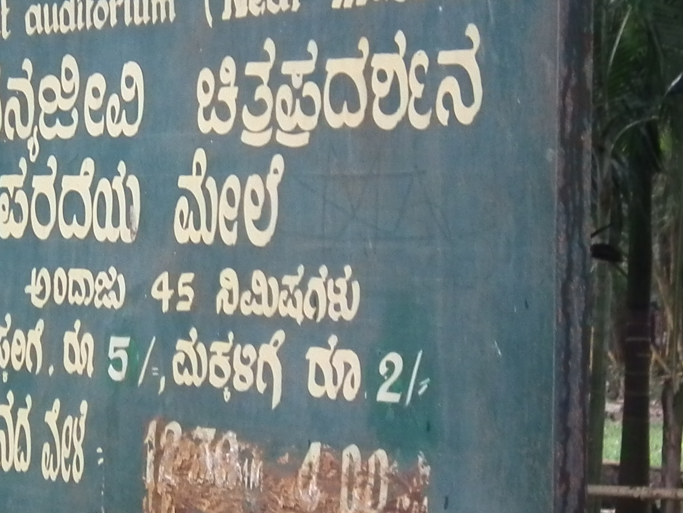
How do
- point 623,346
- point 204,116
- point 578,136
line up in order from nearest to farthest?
point 578,136 → point 204,116 → point 623,346

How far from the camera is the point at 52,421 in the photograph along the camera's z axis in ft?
11.2

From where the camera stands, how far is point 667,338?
12926mm

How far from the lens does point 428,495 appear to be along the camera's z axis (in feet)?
9.29

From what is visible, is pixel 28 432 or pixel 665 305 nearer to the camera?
pixel 28 432

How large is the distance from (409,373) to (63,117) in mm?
831

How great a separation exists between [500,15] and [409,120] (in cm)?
21

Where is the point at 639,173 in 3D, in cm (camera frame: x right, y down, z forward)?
(159, -45, 1132)

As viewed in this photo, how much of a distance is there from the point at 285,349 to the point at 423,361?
26cm

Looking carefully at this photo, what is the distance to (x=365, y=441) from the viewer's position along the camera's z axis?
9.58 ft

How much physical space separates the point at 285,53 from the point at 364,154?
0.71 ft

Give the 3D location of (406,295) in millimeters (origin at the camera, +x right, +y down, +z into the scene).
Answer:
(88, 52, 2848)

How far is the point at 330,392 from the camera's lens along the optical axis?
2.97 m

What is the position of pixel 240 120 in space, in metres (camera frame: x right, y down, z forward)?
(-0.15, -0.20, 3.07)

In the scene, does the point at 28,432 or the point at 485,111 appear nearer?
the point at 485,111

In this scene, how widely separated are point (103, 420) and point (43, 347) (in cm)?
18

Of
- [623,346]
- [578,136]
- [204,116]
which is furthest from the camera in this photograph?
[623,346]

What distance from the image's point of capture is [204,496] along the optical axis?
3156 mm

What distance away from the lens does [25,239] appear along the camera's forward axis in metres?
3.44

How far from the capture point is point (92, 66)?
10.9 ft

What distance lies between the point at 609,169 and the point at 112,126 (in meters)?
8.05

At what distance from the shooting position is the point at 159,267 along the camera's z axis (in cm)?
321
